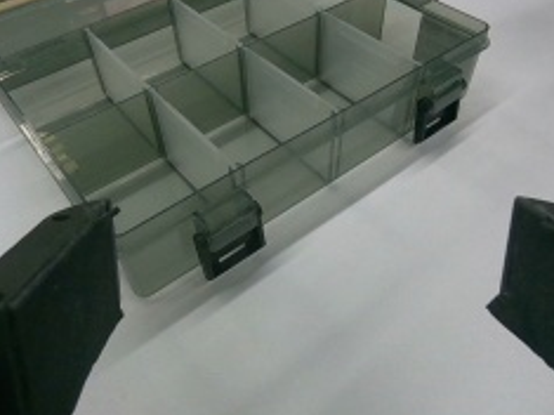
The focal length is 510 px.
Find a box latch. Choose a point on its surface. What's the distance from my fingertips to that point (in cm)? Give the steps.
Where the fingertips would meet: pixel (314, 225), depth ≈ 11.4 cm
Box latch: pixel (227, 222), depth ≈ 18.0 cm
Forward = object depth - fingertip depth = 18.0 - 11.4 = 6.6 cm
Right of the fingertips ≈ -2.5 cm
Down from the fingertips ≈ 0.3 cm
Distance = √(forward² + right² + down²) = √(6.6² + (-2.5)² + 0.3²) = 7.1 cm
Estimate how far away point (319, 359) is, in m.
0.176
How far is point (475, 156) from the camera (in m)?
0.241
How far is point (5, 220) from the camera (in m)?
0.221
